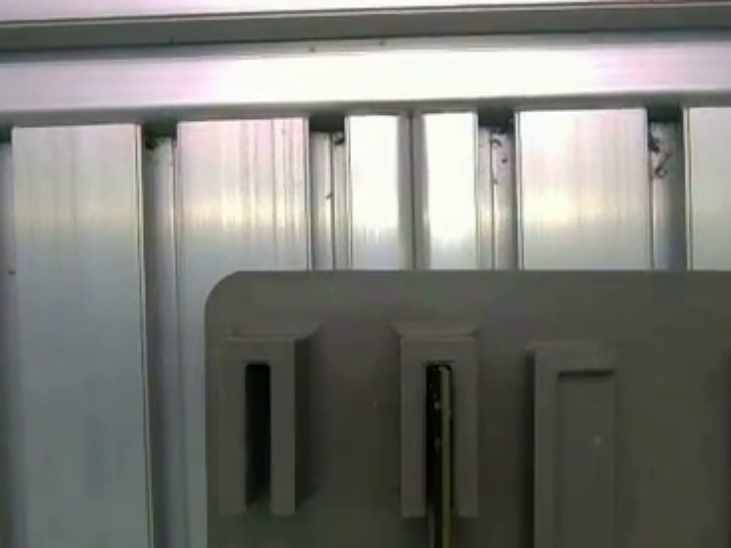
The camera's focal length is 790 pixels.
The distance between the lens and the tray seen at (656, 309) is 17.5 centimeters.
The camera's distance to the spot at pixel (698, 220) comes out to 18.3 centimeters.
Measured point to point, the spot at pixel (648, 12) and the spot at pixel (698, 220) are 5.0 centimeters apart.
